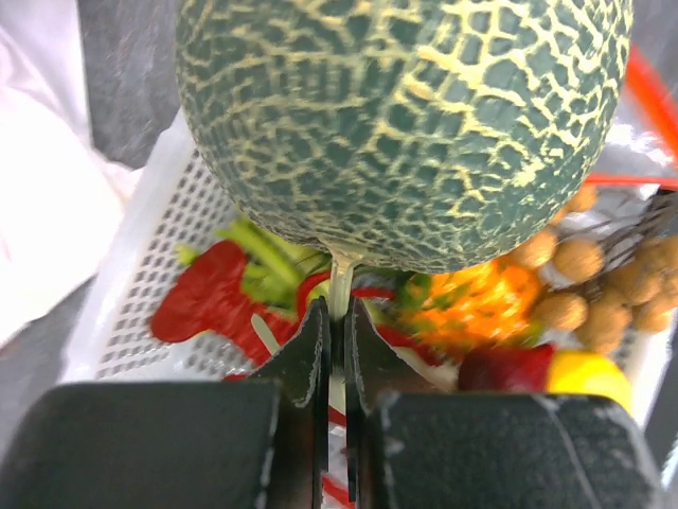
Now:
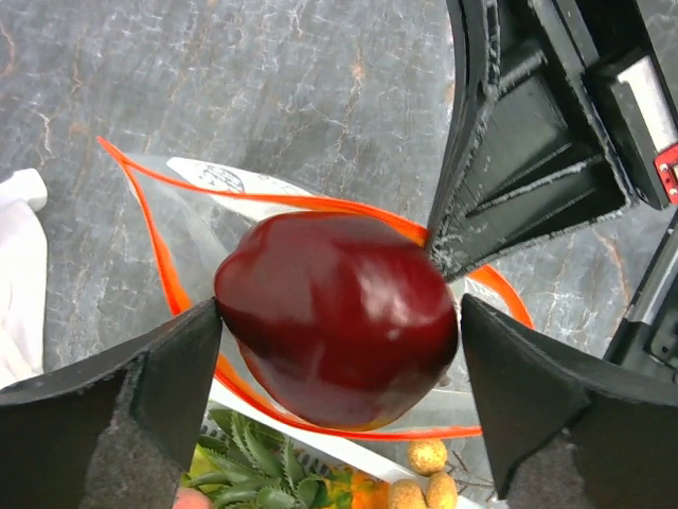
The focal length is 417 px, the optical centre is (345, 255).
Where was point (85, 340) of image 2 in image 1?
[137, 117]
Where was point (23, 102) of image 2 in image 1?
out of view
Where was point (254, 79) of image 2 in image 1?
out of view
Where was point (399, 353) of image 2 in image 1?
moved
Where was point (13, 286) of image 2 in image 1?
[47, 47]
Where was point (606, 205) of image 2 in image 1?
moved
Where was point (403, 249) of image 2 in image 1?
moved
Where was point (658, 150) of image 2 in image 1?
out of view
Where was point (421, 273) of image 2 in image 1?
moved
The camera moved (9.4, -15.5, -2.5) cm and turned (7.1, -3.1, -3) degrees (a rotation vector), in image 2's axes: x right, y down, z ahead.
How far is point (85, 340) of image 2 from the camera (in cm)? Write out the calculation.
Same point in image 1: (137, 117)
Lens distortion: small
With the camera's turn undone = (137, 117) rotated by (-7.1, 3.1, 3) degrees = (176, 166)
Shift in y = 166 - 340 = -174 px
Pixels from centre = 166 - 255 = -89 px
Depth = (focal length × move down - pixels from centre × move ahead) / shift = (417 × (-15.5) - (-89) × (-2.5)) / (-174) = (-6463.5 - 222.5) / (-174) = -6686 / (-174) = 38.4 cm
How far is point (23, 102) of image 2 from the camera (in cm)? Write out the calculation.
Same point in image 1: out of view, so can't triangulate
Estimated depth ≈ 39.8 cm
